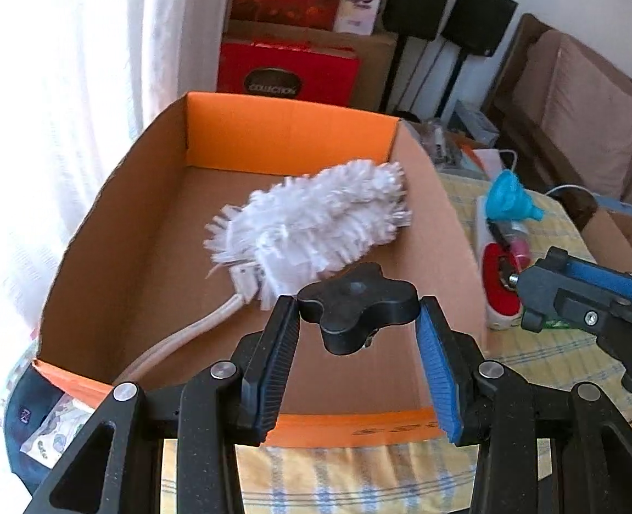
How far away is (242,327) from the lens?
25.6 cm

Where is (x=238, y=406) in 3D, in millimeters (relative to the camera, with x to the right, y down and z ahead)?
(-20, 37, 76)

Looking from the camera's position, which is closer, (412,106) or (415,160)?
(415,160)

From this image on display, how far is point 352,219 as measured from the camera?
284 mm

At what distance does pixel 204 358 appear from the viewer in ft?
0.765

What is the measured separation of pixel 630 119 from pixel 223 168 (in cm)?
141.2

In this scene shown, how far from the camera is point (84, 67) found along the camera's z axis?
244mm

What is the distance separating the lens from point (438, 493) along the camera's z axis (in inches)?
7.33

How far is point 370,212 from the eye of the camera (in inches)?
11.58

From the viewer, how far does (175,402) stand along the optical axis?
7.7 cm

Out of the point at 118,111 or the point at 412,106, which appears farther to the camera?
the point at 412,106

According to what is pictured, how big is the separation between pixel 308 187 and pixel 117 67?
251mm

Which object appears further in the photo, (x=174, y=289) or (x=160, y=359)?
(x=174, y=289)

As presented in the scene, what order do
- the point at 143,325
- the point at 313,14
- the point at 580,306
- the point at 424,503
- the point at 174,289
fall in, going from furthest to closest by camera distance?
the point at 313,14 → the point at 174,289 → the point at 143,325 → the point at 424,503 → the point at 580,306

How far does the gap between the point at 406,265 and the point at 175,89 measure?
1.024ft

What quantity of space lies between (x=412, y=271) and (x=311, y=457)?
0.175 m

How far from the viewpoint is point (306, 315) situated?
12.7 cm

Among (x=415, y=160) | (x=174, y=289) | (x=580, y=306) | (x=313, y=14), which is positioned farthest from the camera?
(x=313, y=14)

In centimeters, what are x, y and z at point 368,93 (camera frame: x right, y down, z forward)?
(11.8, -38.8, 73.0)

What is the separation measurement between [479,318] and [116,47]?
0.402 meters

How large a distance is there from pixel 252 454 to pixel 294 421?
9.3cm

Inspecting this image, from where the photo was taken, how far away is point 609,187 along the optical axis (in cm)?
87.4

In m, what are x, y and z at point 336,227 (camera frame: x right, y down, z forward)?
(0.016, -0.024, 0.274)
